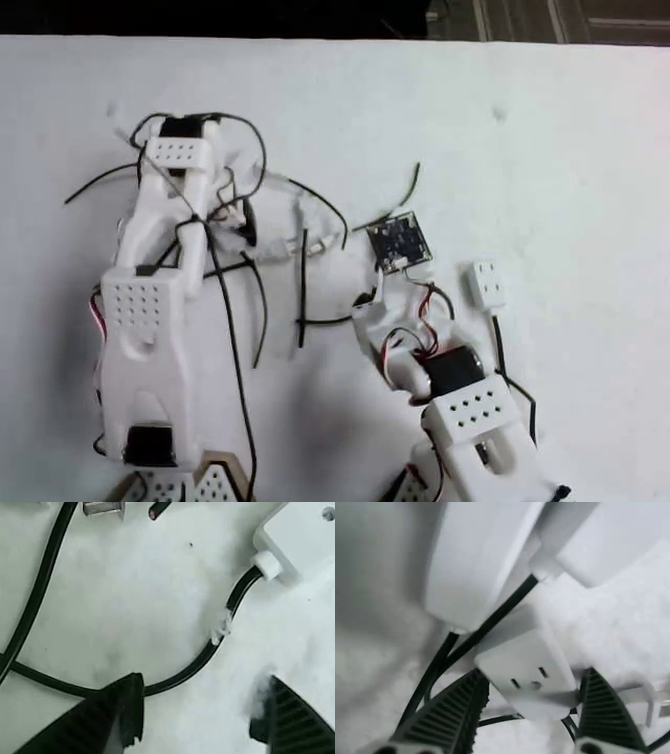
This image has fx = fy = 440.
<question>How far from the camera would you say the grainy white table at <175, 593> is, in millimeters? Roughly is fine. Leave out the unit.</question>
<answer>185</answer>
<question>What's the camera depth reading for the spot at pixel <157, 649>, in millimeters? Roughly is fine. Leave out the unit.</question>
<answer>180</answer>
<question>Judge whether the spot at pixel <178, 560> lies more than 90 millimetres away from the camera. True or false?</question>
<answer>True</answer>
<question>If I drew a straight line from the spot at pixel <260, 688> to the grainy white table at <175, 593>, how long would it be, in millimeters? Roughly is fine. Leave out the unit.</question>
<answer>52</answer>
<question>What is the Euclidean distance between the spot at pixel <277, 610> and the spot at pixel <157, 649>, in millimeters? Roughly is fine. Leave out the unit.</question>
<answer>52</answer>
